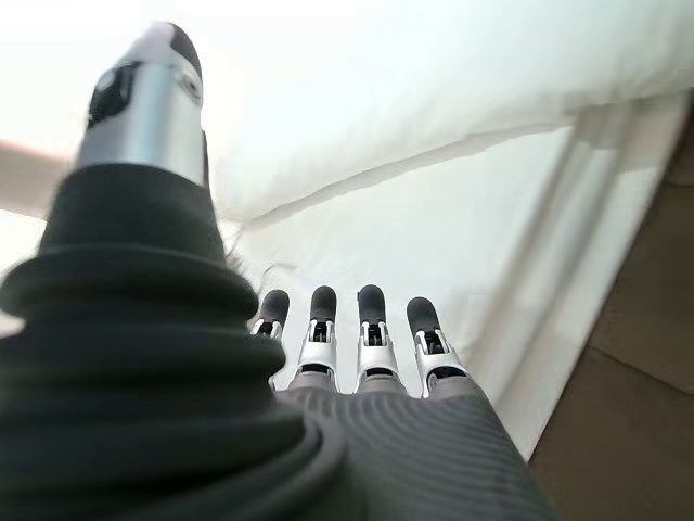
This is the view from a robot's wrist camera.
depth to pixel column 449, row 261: 413 mm
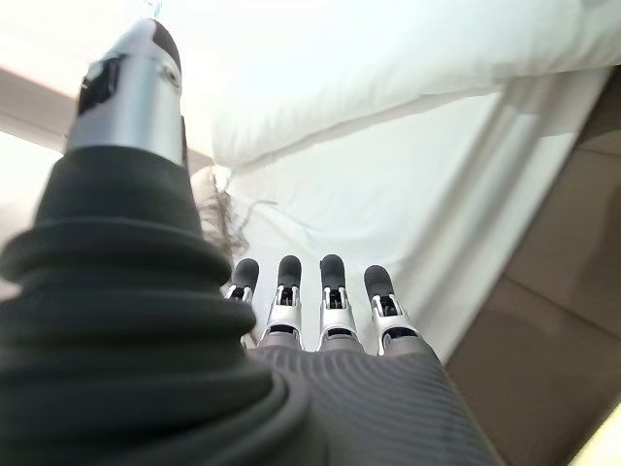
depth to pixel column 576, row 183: 414 mm
